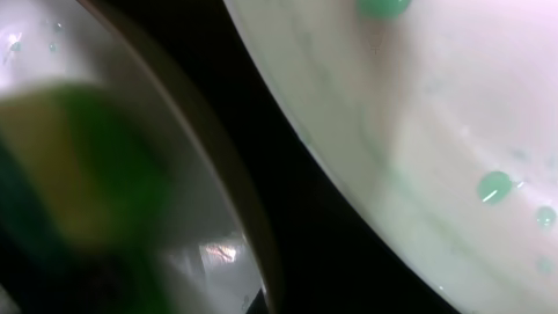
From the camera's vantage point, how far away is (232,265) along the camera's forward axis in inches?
4.15

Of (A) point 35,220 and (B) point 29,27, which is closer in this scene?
(A) point 35,220

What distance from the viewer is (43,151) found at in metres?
0.106

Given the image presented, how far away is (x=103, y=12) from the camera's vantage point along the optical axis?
0.106 meters

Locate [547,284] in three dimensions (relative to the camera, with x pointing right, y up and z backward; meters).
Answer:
(0.036, -0.017, -0.049)

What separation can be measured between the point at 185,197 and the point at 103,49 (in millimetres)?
48

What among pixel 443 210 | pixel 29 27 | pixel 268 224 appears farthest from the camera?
pixel 29 27

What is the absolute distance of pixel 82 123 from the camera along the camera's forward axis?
0.108 m

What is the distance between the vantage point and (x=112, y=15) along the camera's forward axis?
0.105 m

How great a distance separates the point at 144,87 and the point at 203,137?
22mm

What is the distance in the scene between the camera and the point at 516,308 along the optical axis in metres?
0.049

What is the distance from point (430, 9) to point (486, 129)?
0.019 m

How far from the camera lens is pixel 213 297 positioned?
0.112 metres

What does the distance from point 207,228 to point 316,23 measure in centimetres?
7.0

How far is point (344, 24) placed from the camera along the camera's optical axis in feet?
0.183

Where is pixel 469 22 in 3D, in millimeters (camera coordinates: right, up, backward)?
(26, 18, -51)

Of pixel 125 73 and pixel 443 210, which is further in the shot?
pixel 125 73

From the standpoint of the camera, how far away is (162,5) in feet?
0.311

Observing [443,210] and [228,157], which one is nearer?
[443,210]

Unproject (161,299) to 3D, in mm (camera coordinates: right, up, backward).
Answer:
(-36, -43, -113)

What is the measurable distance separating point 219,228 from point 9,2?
10.3cm

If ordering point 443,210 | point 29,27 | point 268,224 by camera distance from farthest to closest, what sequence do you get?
1. point 29,27
2. point 268,224
3. point 443,210

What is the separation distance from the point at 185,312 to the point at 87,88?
0.073 m
